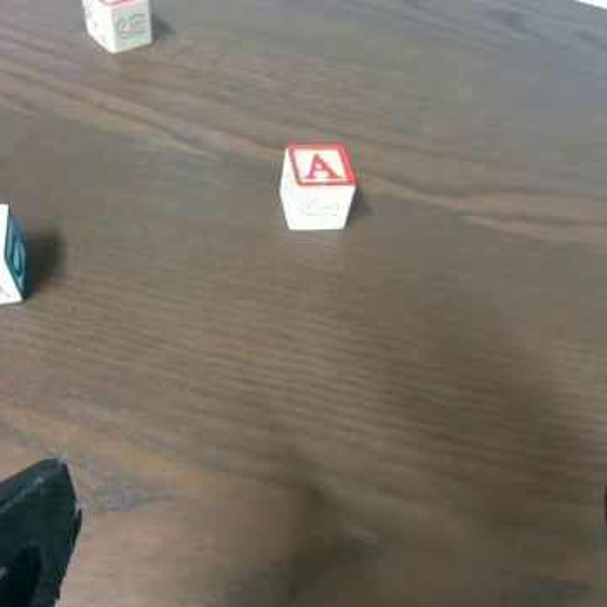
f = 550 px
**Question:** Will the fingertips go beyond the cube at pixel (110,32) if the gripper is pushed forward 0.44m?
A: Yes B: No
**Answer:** A

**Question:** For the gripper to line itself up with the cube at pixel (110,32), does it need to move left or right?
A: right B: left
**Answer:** B

